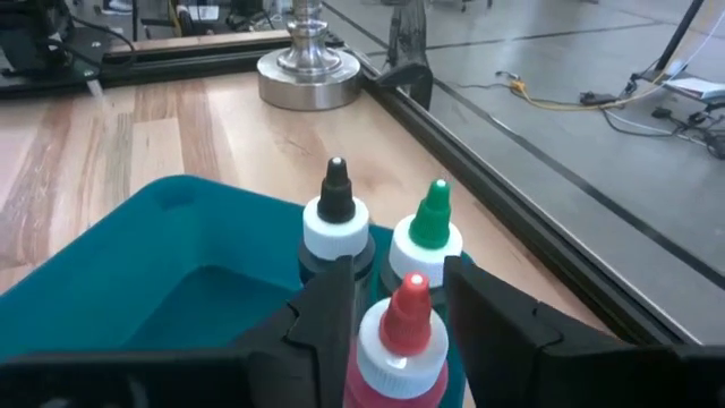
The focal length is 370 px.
**Question:** For alignment with the bottle located at (335, 214), would you move the gripper left or right? Reply in plain English.
**Answer:** Left for the bottle located at (335, 214).

**Question:** How far is the bottle located at (335, 214) from where the picture was taken? Reply in plain English.
**Answer:** Somewhere near 139 millimeters.

**Question:** How far should the fingers shift up or down, in the wrist frame, to be in line with the bottle located at (335, 214)? Reply in plain English.
**Answer:** About 3 millimeters up.

